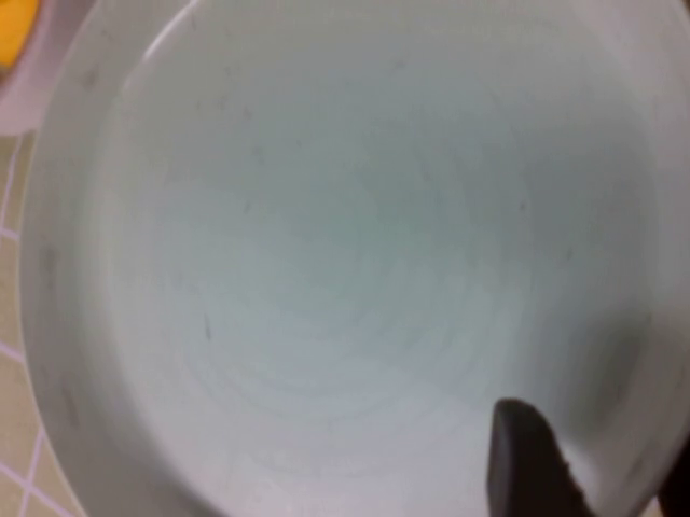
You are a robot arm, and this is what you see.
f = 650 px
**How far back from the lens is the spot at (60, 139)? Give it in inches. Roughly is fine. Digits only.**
8

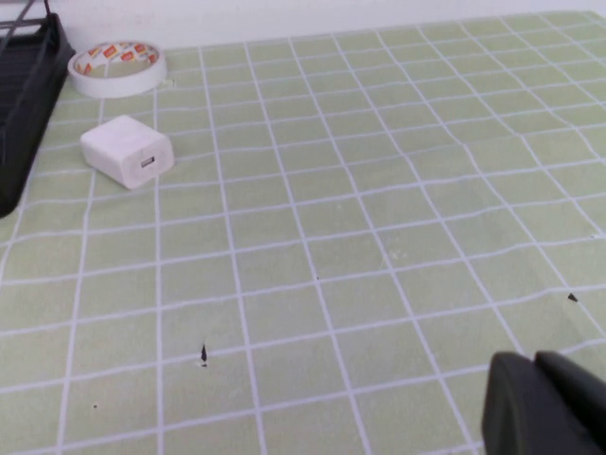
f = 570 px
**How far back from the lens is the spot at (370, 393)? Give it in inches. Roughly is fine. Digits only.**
12

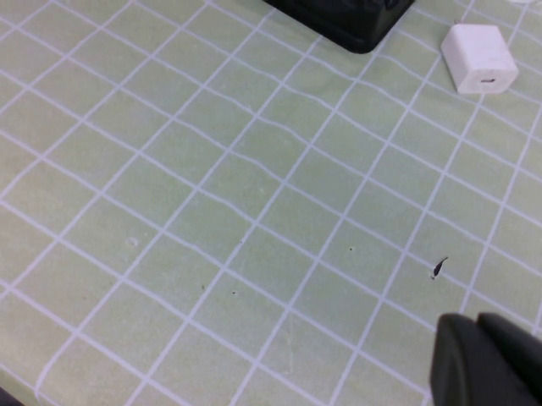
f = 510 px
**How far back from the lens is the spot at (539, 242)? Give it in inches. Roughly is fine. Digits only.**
15

